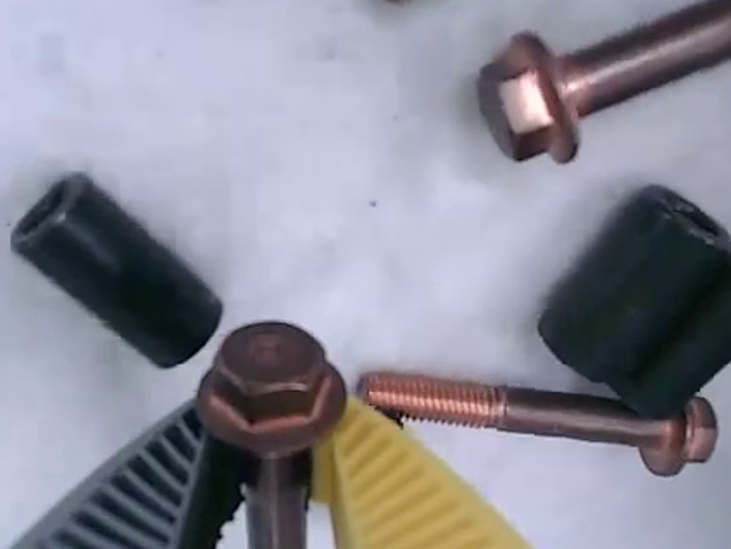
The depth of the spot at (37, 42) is 0.116 metres.
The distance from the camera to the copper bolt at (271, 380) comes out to 0.106 metres.
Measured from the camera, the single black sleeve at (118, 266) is 0.123 metres away.
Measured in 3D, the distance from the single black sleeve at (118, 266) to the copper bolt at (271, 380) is 0.035 metres.
